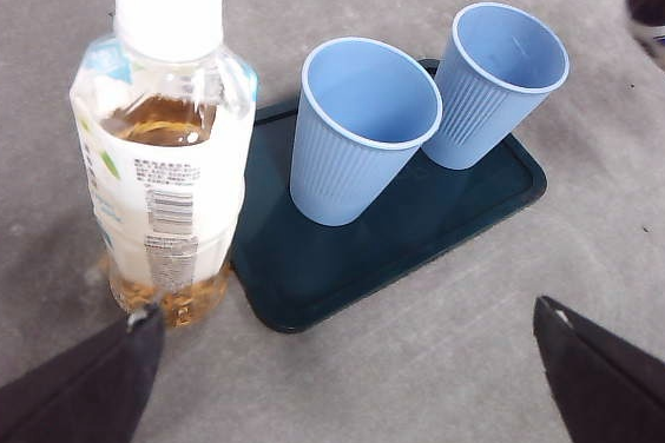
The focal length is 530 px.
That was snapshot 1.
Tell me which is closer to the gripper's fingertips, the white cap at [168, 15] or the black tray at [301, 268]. white cap
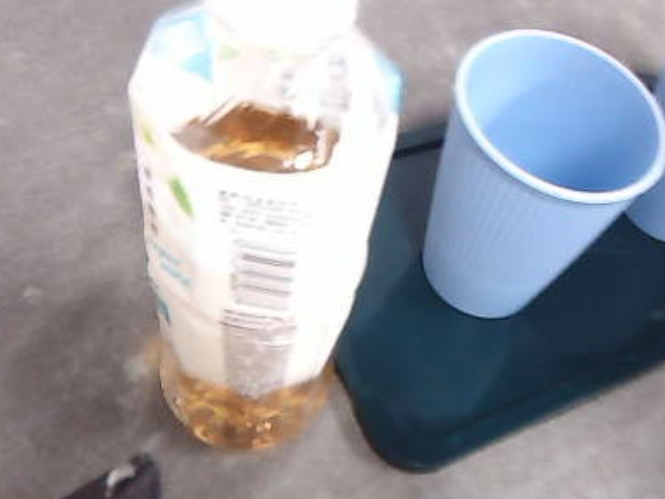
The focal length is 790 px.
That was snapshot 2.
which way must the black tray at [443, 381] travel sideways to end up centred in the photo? left
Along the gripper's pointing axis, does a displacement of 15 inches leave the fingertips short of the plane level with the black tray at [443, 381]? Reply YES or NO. NO.
